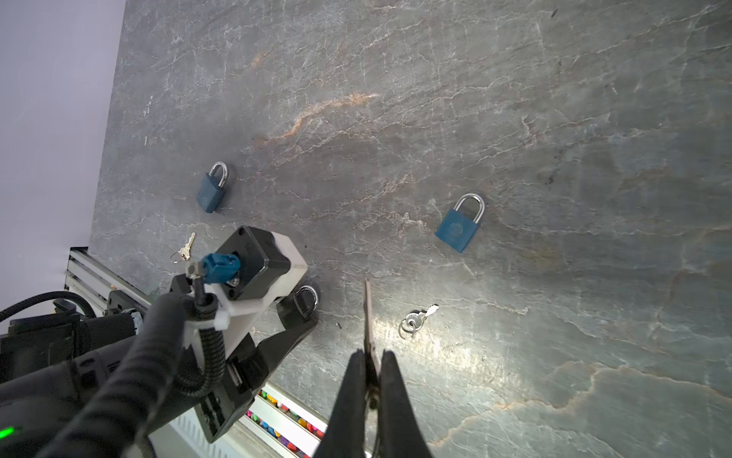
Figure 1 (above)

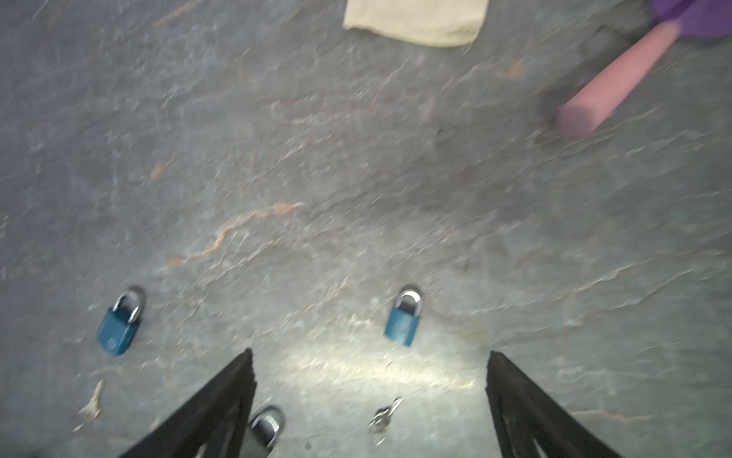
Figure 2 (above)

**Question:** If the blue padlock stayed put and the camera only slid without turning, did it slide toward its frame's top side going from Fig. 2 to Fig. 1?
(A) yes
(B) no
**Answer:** (B)

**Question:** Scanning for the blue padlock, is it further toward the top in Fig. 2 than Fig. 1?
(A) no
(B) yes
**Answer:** (A)

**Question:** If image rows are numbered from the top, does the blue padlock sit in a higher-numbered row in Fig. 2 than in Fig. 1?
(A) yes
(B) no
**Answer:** (A)

